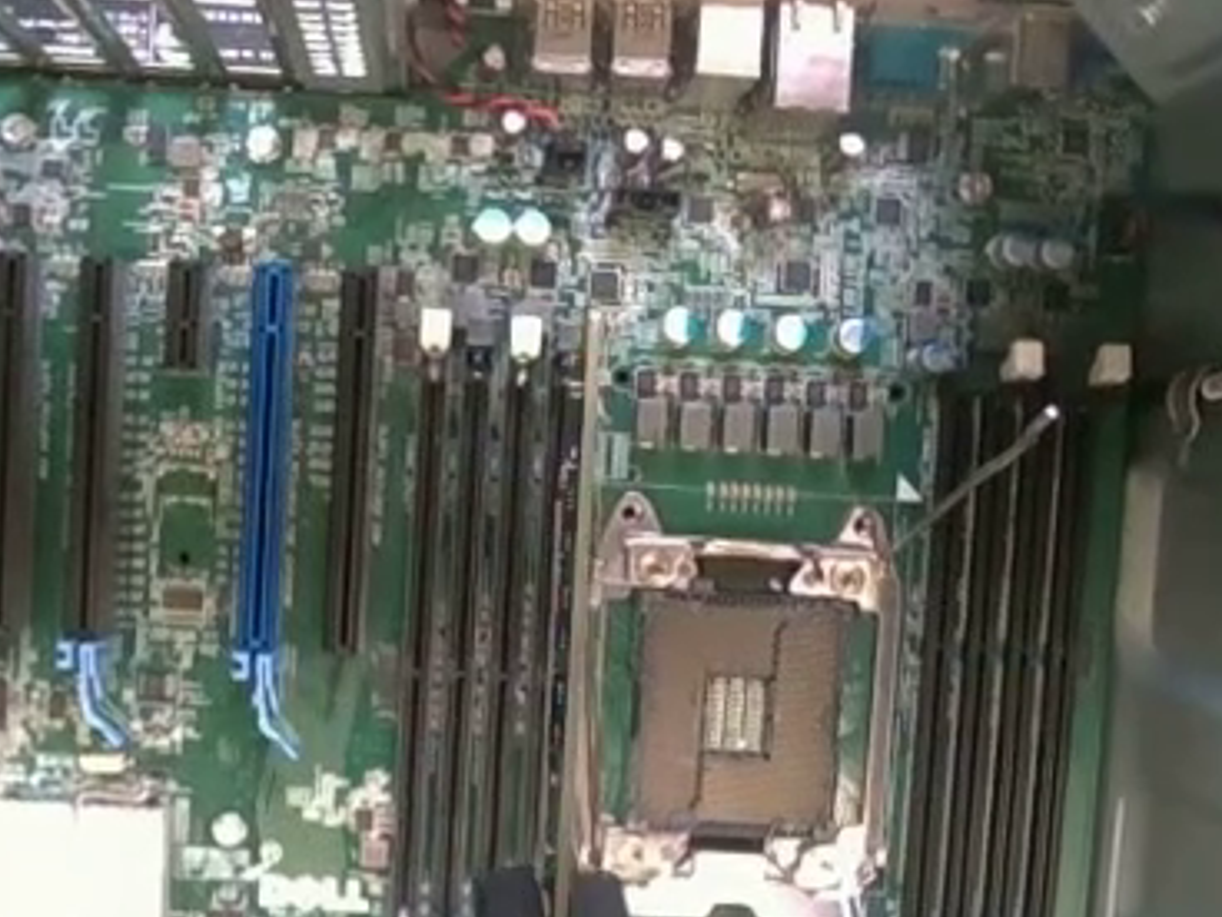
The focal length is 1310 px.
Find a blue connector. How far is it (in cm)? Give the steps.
Pixel: (257, 622)
Edges: (262, 264), (265, 739)
Size in the image = sqrt((265 - 262)^2 + (739 - 264)^2) = 475 px
Actual size: about 10.9 cm
Depth = focal length * actual size / size in the image = 1310 * 10.9 / 475 = 30.1 cm
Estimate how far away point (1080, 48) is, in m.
0.28
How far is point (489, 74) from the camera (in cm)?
30.2
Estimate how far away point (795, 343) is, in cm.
30.1
